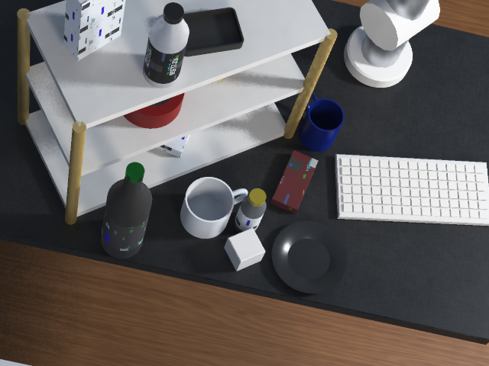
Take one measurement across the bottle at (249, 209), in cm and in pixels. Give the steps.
Actual size ≈ 4.4 cm
Opposite edges: (240, 206), (262, 215)
Apparent size = √((262 − 240)² + (215 − 206)²) = 24 px
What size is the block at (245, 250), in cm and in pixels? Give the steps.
Actual size ≈ 6.2 cm
Opposite edges: (237, 234), (252, 264)
Apparent size = √((252 − 237)² + (264 − 234)²) = 34 px
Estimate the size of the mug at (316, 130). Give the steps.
Actual size ≈ 10.6 cm
Opposite edges: (309, 149), (330, 99)
Apparent size = √((330 − 309)² + (149 − 99)²) = 54 px
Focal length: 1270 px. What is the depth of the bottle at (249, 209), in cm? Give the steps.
Distance from the camera = focal length × actual size ÷ apparent size = 1270 × 4.4 ÷ 24 = 232.8 cm
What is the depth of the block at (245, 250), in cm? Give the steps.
Distance from the camera = focal length × actual size ÷ apparent size = 1270 × 6.2 ÷ 34 = 231.6 cm
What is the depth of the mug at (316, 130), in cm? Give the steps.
Distance from the camera = focal length × actual size ÷ apparent size = 1270 × 10.6 ÷ 54 = 249.3 cm
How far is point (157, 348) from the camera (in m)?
3.152
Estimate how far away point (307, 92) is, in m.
2.263
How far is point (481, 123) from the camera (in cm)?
251.6
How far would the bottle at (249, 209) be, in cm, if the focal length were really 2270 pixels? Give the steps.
Distance from the camera = focal length × actual size ÷ apparent size = 2270 × 4.4 ÷ 24 = 416.2 cm
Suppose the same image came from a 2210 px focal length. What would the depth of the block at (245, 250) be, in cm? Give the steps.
Distance from the camera = focal length × actual size ÷ apparent size = 2210 × 6.2 ÷ 34 = 403.0 cm
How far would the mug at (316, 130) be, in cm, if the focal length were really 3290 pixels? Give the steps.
Distance from the camera = focal length × actual size ÷ apparent size = 3290 × 10.6 ÷ 54 = 645.8 cm
